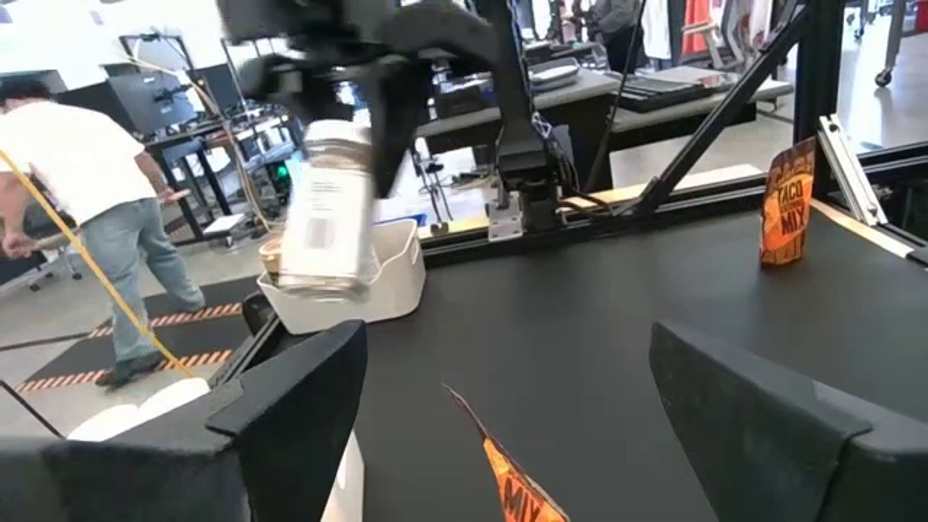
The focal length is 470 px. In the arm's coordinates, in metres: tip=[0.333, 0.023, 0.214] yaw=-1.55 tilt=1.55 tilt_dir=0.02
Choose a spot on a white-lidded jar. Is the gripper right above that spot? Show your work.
White-lidded jar: pixel (329, 266)
Spot straight below the gripper: below the picture
Offset right in the picture: about -0.089 m
Offset up in the picture: about 0.136 m
Picture right, in the arm's axes = (cos(yaw), sin(yaw)) = (cos(-1.55), sin(-1.55)) = (0.021, -1.000)
Picture up, in the arm's axes = (-sin(yaw), cos(yaw)) = (1.000, 0.021)
Move = offset right * picture right + offset up * picture up = -0.089 * (0.021, -1.000) + 0.136 * (1.000, 0.021) = (0.134, 0.092) m
Goal = tip + move = (0.333, 0.023) + (0.134, 0.092) = (0.467, 0.115) m
Length of the move = sqrt(0.134^2 + 0.092^2) = 0.163 m
Lined up (within 0.02 m)? 0.163 >= 0.02, so no
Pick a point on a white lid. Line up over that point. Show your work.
White lid: pixel (326, 129)
Spot straight below the gripper: below the picture
Offset right in the picture: about -0.084 m
Offset up in the picture: about 0.194 m
Picture right, in the arm's axes = (cos(yaw), sin(yaw)) = (cos(-1.55), sin(-1.55)) = (0.021, -1.000)
Picture up, in the arm's axes = (-sin(yaw), cos(yaw)) = (1.000, 0.021)
Move = offset right * picture right + offset up * picture up = -0.084 * (0.021, -1.000) + 0.194 * (1.000, 0.021) = (0.192, 0.088) m
Goal = tip + move = (0.333, 0.023) + (0.192, 0.088) = (0.525, 0.111) m
Length of the move = sqrt(0.192^2 + 0.088^2) = 0.211 m
Lined up to begin with (within 0.02 m)? 0.211 >= 0.02, so no
